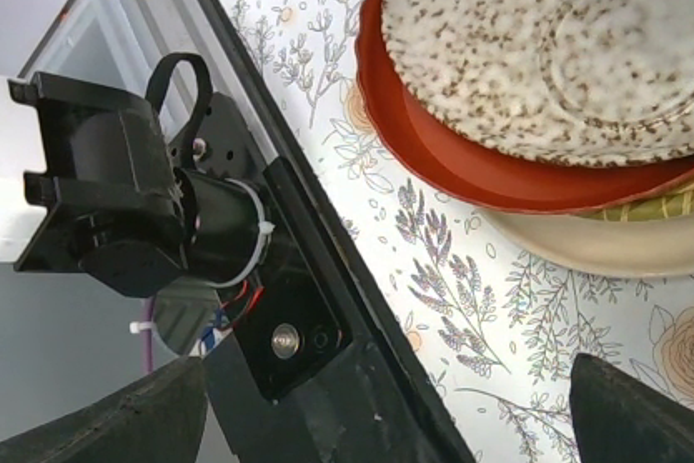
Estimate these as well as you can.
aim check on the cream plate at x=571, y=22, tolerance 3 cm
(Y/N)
N
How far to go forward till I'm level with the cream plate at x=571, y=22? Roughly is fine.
0.17 m
